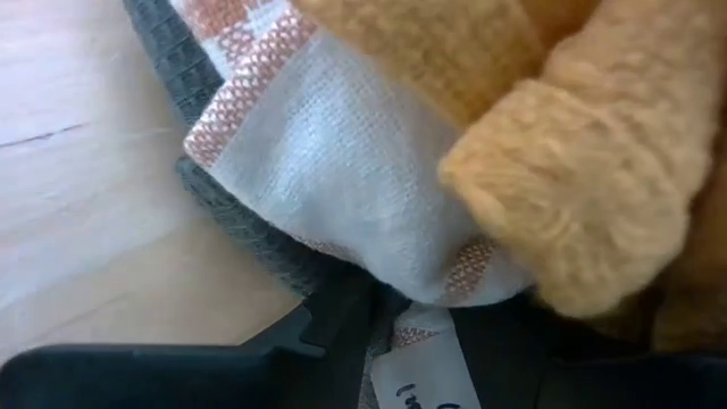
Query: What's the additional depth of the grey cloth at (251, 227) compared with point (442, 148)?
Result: That's about 2.9 centimeters.
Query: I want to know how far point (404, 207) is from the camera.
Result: Depth: 6.7 centimeters.
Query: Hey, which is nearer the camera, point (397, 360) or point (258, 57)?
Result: Going with point (258, 57).
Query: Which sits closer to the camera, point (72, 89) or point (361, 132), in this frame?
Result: Point (361, 132).
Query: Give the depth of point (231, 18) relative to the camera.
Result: It's about 6.5 centimeters away.
